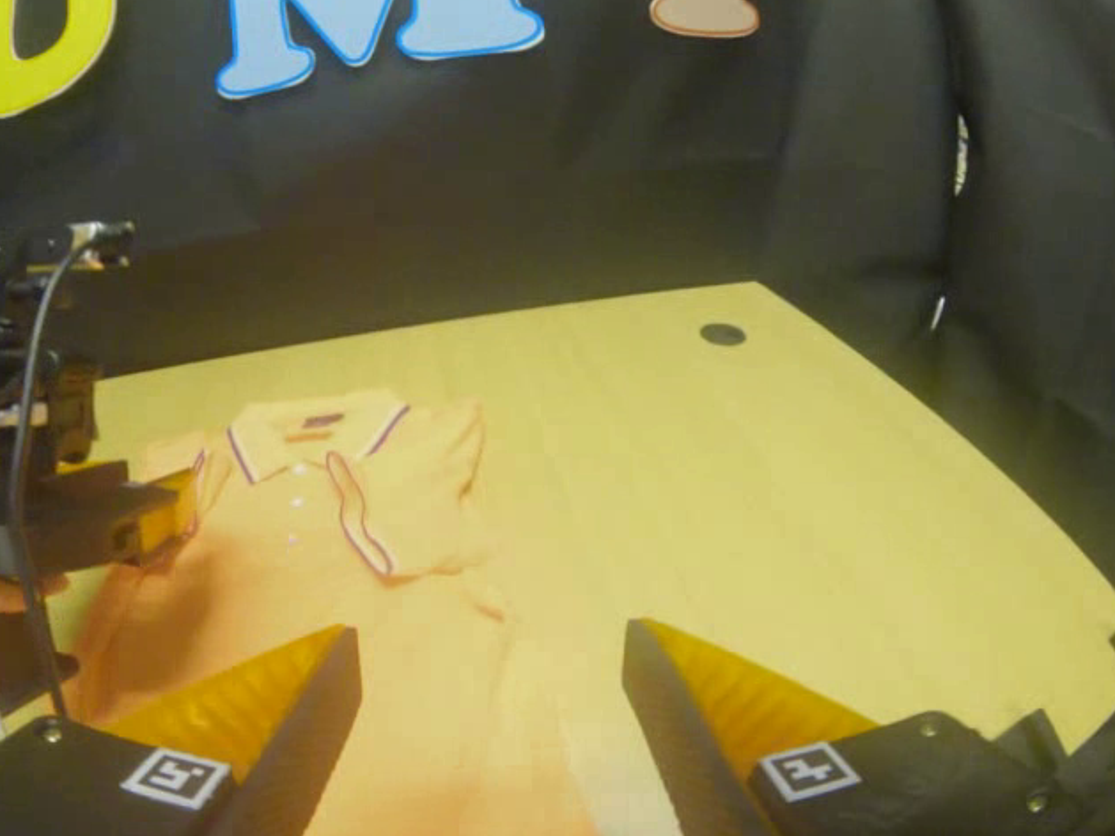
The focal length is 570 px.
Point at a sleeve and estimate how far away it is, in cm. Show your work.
Pixel: (405, 486)
Edge pixels: (342, 500), (472, 484)
Apparent span = √((472 − 342)² + (500 − 484)²) = 131 px
Real span ≈ 10.3 cm
Depth = focal length × real span / apparent span = 570 × 10.3 / 131 = 44.8 cm
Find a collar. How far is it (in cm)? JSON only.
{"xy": [286, 433], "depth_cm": 51.8}
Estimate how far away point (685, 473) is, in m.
0.44
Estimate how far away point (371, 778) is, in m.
0.24
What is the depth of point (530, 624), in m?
0.33
